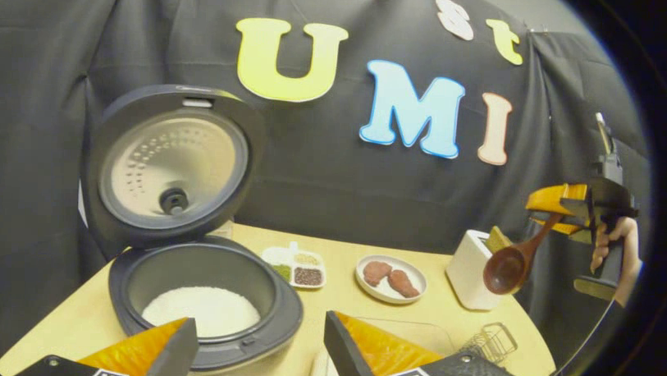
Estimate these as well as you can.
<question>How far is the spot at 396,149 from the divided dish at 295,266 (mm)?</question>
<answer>around 528mm</answer>
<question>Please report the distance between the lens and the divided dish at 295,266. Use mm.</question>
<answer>around 627mm</answer>
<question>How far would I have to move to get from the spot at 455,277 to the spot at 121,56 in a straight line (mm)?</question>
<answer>around 1362mm</answer>
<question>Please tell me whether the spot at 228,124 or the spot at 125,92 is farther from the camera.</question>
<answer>the spot at 125,92</answer>
